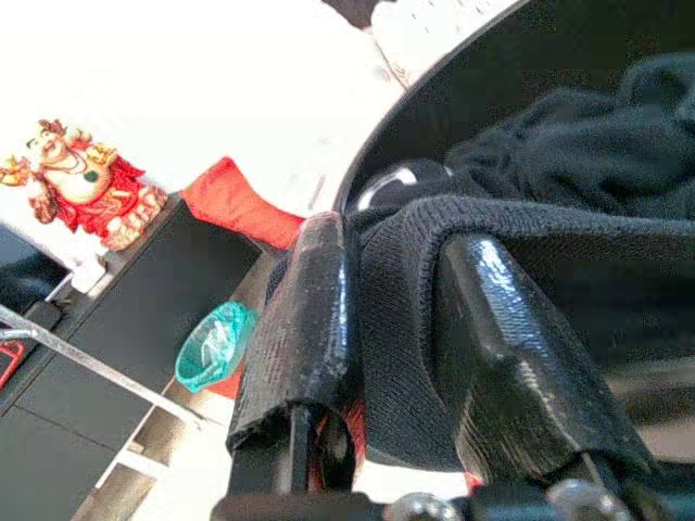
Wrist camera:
Calculate the distance from point <550, 162> to point <8, 413>. In centimeters, please. Roughly is fine. Answer: Estimated: 126 cm.
What's the depth to point <91, 322>? In centimeters, please. Roughly is fine. Answer: Roughly 101 cm.
Find the distance between point <173, 461> and the camera. In centimeters, please. Roughly is fine. Answer: 125 cm from the camera.
Can you tell how far point <8, 413> is from the camera? In centimeters, please. Roughly is fine. Answer: Its depth is about 100 cm.
What's the distance to point <266, 150> from the camera position? In centimeters, please. Roughly is fine. Answer: Close to 80 cm.
In terms of depth, which comes first from the camera: point <550, 162> or point <203, 176>? Answer: The nearer one is point <550, 162>.
